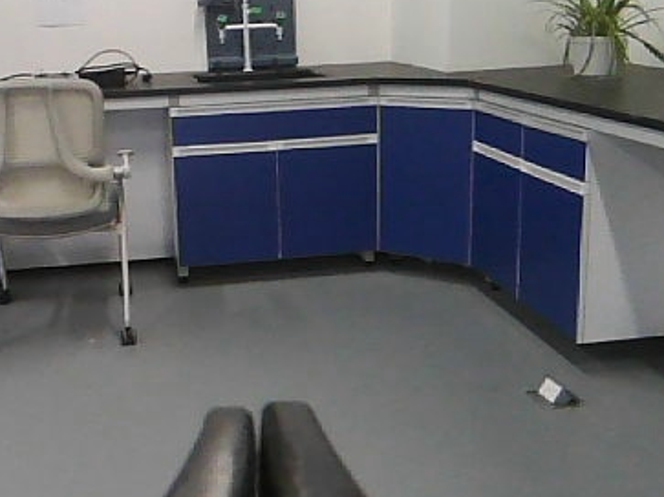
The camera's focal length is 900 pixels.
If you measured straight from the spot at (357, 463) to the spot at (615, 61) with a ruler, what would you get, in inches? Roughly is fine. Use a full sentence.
The direct distance between the spot at (357, 463) and the spot at (615, 61) works out to 69 inches.
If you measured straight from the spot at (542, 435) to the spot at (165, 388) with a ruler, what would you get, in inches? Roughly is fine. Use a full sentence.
The direct distance between the spot at (542, 435) and the spot at (165, 388) works out to 39 inches.
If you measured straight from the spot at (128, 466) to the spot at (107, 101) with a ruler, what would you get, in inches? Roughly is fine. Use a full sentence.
The direct distance between the spot at (128, 466) and the spot at (107, 101) works out to 63 inches.
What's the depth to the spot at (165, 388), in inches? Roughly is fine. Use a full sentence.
The spot at (165, 388) sits 98 inches from the camera.
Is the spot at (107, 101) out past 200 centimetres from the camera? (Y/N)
Y
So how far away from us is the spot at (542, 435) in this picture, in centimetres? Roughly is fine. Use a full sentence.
The z-distance from the camera to the spot at (542, 435) is 224 centimetres.
